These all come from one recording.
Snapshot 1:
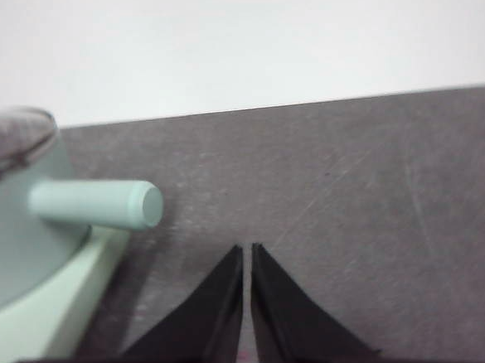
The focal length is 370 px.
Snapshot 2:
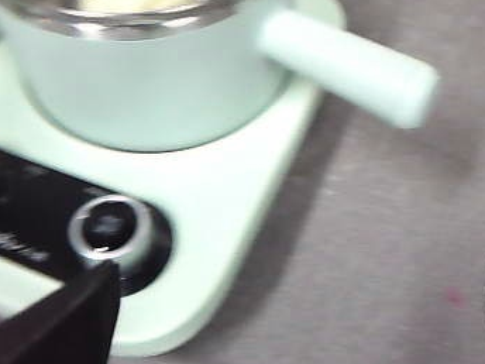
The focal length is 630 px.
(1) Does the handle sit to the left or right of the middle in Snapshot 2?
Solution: right
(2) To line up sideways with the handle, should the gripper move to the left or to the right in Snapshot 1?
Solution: left
